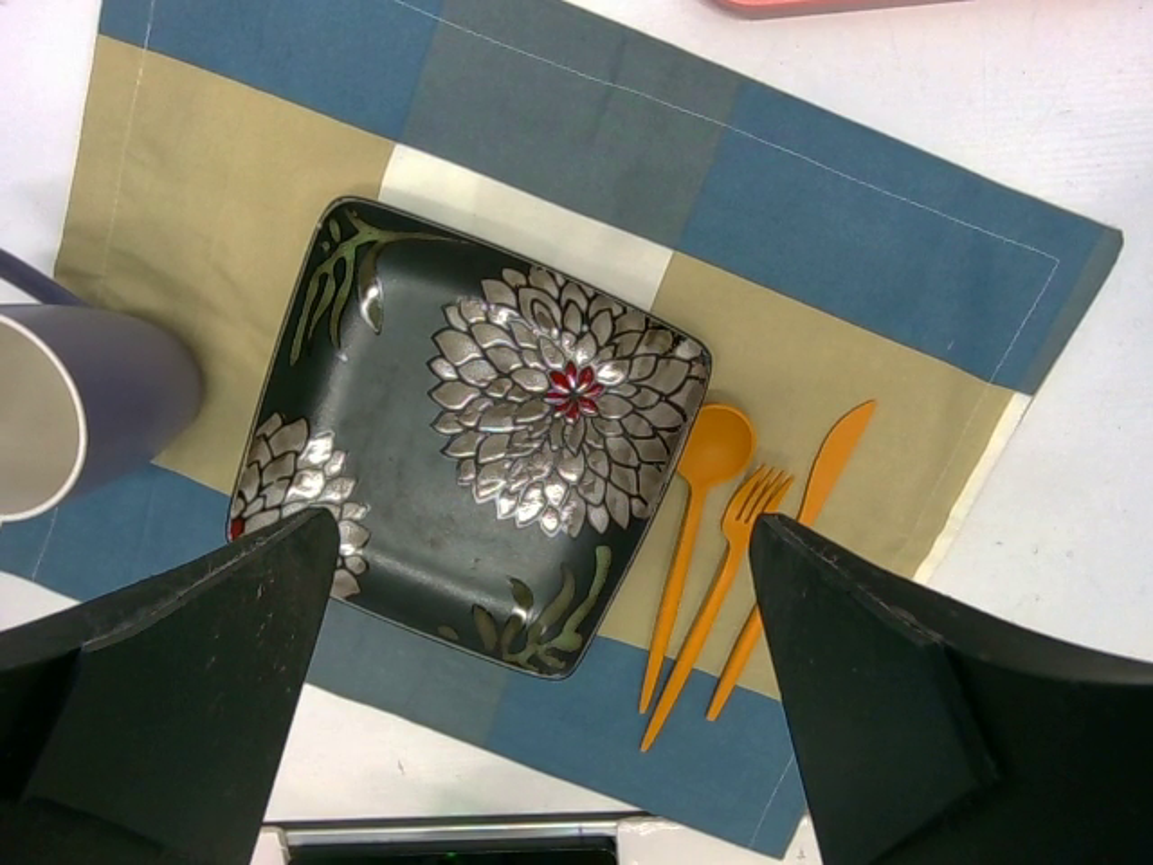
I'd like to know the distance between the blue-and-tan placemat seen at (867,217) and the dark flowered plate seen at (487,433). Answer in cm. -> 20.4 cm
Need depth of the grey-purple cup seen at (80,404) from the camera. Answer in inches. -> 10.1 in
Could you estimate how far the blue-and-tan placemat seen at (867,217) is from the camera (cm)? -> 31.9 cm
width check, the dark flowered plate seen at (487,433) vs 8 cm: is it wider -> yes
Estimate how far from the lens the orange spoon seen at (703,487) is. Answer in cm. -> 35.0 cm
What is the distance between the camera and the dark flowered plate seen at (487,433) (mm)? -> 347 mm
